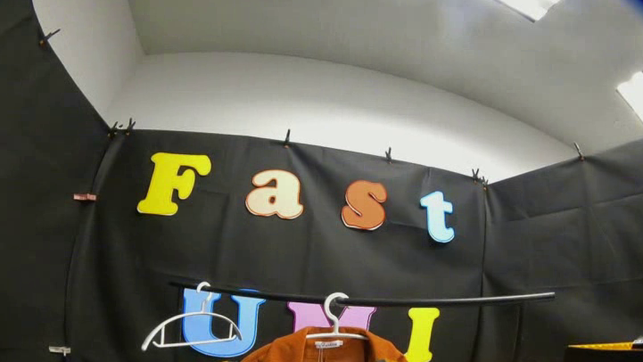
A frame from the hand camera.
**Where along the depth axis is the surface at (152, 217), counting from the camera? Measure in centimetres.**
101.4 centimetres

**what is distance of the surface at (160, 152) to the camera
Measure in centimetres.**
117.6 centimetres

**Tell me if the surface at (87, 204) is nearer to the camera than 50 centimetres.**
no

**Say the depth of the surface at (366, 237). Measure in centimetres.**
114.6 centimetres

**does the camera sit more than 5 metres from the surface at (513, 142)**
no

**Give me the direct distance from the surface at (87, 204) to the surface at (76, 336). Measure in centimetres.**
65.7 centimetres

